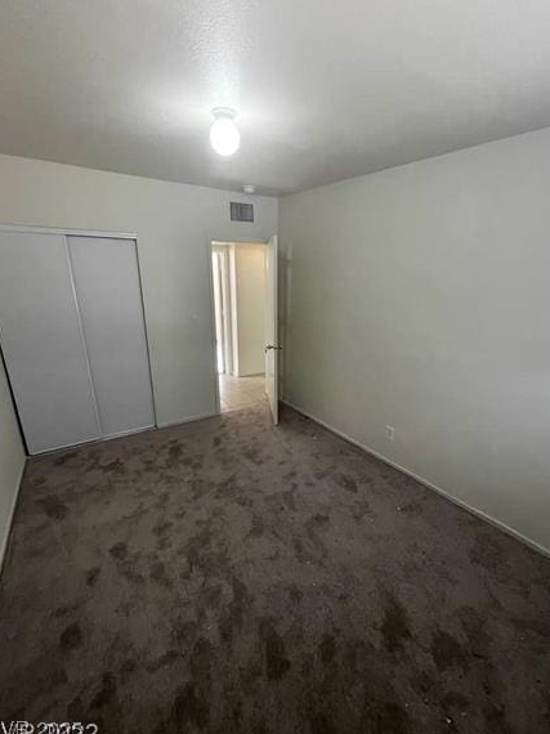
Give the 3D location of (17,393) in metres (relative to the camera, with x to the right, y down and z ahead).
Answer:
(-2.26, 0.23, 2.83)

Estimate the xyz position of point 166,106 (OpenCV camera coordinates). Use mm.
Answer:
(-526, -1265, 1566)

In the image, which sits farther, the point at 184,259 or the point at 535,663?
the point at 184,259

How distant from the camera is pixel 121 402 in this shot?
133 inches

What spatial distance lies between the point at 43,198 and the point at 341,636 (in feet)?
11.7

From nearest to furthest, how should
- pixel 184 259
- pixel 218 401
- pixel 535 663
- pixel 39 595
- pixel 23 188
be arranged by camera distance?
pixel 535 663 → pixel 39 595 → pixel 23 188 → pixel 184 259 → pixel 218 401

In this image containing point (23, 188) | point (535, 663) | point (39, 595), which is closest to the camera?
point (535, 663)

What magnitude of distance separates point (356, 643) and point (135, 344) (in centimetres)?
295

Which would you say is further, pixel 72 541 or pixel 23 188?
pixel 23 188

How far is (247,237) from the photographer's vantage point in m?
3.68

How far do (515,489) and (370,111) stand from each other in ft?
7.86

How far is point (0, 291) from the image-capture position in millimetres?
2599

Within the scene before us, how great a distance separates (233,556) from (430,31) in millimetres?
2566

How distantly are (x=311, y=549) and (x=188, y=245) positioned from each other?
2925 mm

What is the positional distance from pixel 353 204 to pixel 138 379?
2.70 meters

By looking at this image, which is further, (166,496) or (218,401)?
(218,401)

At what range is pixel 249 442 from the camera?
3327mm

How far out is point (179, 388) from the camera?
3652 millimetres

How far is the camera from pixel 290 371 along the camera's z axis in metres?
4.13

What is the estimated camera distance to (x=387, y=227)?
262cm

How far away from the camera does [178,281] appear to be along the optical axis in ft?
11.0

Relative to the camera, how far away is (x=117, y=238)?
117 inches

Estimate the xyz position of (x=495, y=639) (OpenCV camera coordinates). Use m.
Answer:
(1.05, 1.31, 1.57)
